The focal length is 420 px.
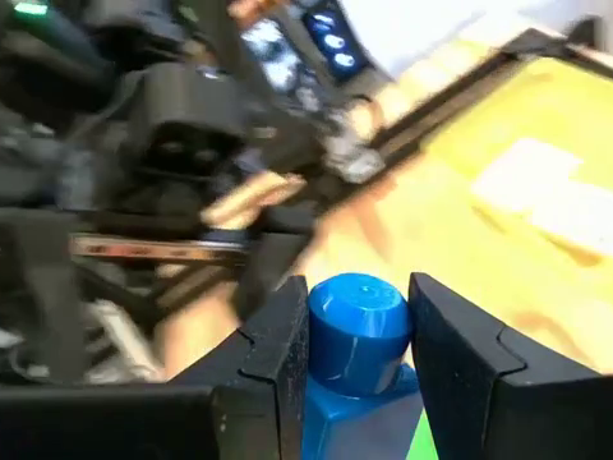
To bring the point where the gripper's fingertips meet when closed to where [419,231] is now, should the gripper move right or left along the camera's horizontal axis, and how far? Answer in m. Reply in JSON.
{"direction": "right", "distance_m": 0.130}

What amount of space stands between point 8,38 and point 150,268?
123 mm

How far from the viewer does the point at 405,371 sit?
10.2 cm

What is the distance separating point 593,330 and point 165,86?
1.330 ft

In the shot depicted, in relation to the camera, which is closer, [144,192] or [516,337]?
[516,337]

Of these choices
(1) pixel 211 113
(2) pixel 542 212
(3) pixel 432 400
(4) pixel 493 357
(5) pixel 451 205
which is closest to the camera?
(4) pixel 493 357

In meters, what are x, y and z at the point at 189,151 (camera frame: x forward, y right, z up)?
(0.194, -0.054, 0.036)

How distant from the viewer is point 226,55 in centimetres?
48.9

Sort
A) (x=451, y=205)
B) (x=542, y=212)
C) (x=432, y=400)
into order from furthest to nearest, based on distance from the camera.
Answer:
1. (x=451, y=205)
2. (x=542, y=212)
3. (x=432, y=400)

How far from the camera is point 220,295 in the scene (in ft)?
2.180

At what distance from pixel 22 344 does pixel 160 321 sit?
1.818 feet

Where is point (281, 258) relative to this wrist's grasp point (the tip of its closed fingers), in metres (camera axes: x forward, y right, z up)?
(0.121, -0.029, 0.002)

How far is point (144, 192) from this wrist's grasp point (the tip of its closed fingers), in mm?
136

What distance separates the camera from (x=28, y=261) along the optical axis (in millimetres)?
155

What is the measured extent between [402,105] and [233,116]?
54.5cm

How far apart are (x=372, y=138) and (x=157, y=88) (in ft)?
1.658

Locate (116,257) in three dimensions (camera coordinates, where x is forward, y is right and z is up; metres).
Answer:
(0.201, -0.090, -0.013)

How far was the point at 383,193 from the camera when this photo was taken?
598 millimetres

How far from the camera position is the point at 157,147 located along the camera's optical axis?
0.186 m

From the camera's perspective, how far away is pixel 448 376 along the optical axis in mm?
76

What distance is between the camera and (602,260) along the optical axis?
0.393 m

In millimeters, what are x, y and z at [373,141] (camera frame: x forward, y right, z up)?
(644, 105, 139)

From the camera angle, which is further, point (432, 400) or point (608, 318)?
point (608, 318)

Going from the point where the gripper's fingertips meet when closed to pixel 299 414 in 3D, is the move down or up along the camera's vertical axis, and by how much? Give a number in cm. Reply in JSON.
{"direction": "down", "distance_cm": 1.9}

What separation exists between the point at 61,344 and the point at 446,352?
0.446 ft

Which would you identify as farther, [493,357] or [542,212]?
[542,212]

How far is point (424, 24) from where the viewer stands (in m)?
2.126
